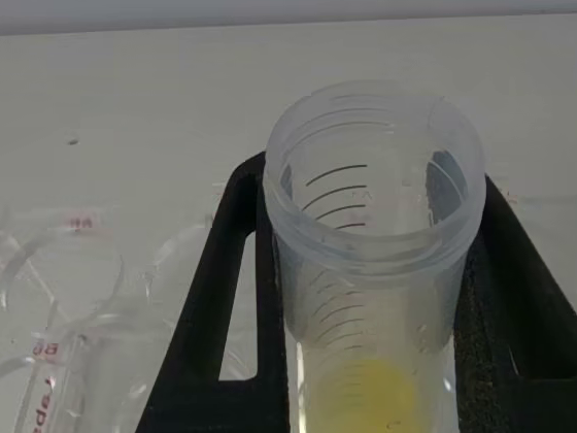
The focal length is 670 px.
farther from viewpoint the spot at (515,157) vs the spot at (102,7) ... spot at (102,7)
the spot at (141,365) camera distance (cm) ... 23.5
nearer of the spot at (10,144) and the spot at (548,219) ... spot at (548,219)
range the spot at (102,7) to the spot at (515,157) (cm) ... 22.1
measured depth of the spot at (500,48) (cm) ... 32.1
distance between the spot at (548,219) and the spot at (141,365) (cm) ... 16.4
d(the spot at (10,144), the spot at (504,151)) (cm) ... 22.2
